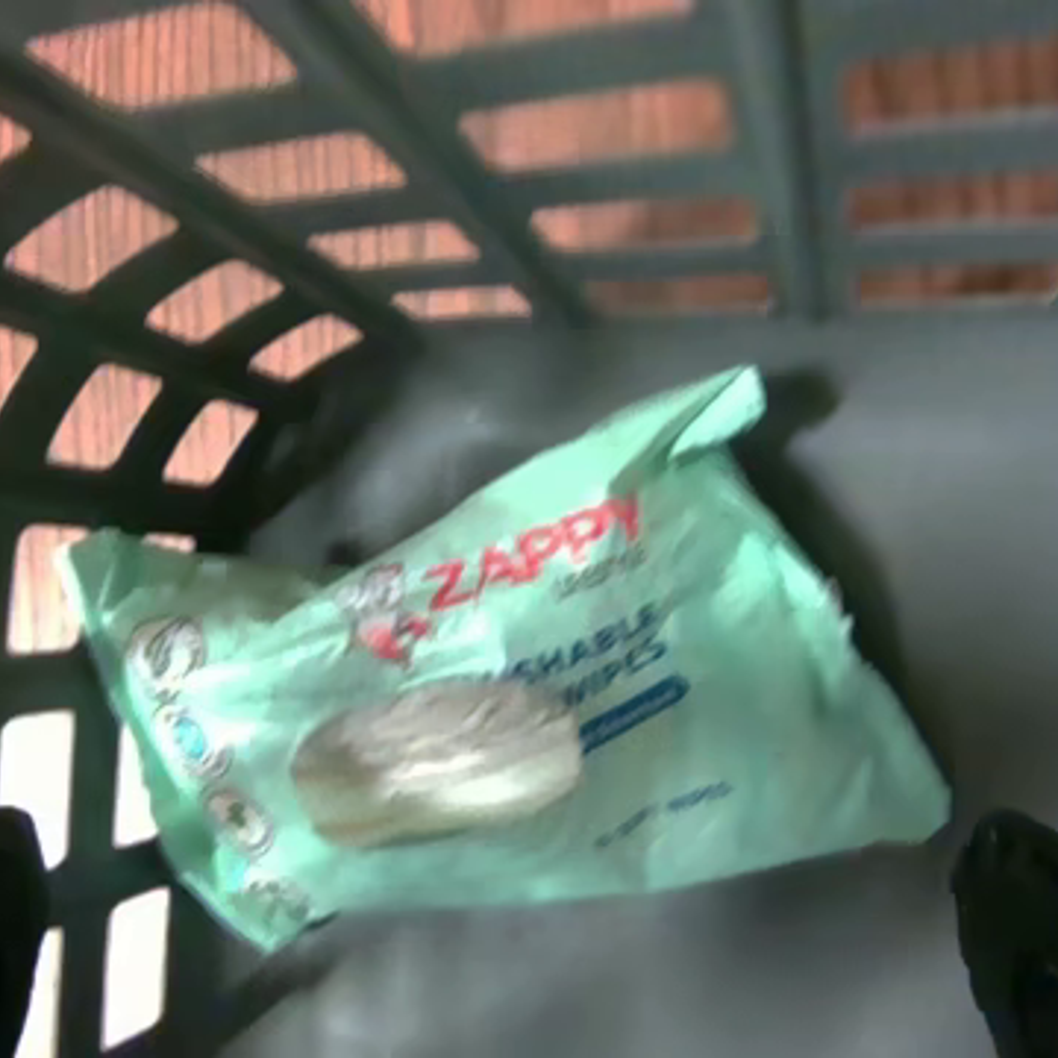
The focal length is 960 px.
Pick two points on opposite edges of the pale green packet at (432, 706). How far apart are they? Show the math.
True span ≈ 11.2 cm
Edges: (147, 779), (836, 603)
Apparent span = √((836 - 147)² + (779 - 603)²) = 711 px
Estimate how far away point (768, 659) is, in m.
0.137
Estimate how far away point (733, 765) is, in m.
0.138
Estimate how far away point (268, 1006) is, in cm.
18.5
